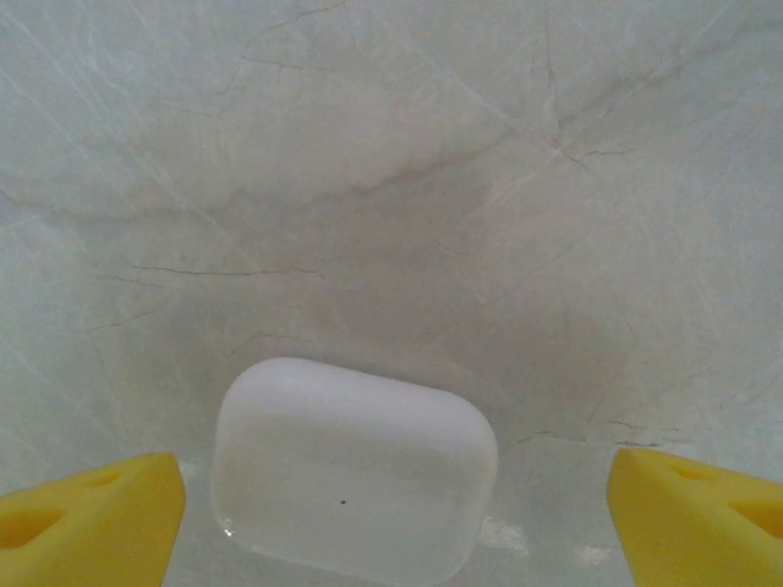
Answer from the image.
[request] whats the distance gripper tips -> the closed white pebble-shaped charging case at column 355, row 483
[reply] My estimate: 1.2 centimeters.
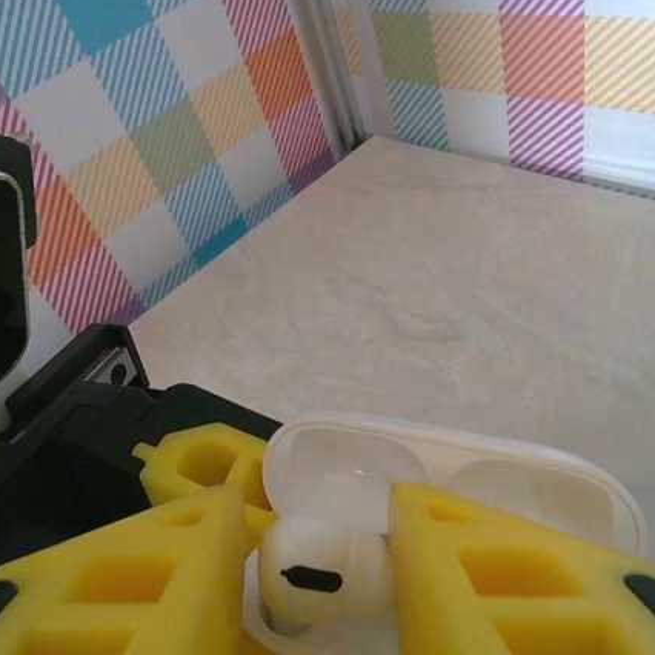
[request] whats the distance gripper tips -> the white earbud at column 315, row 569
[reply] My estimate: 0.9 centimeters.
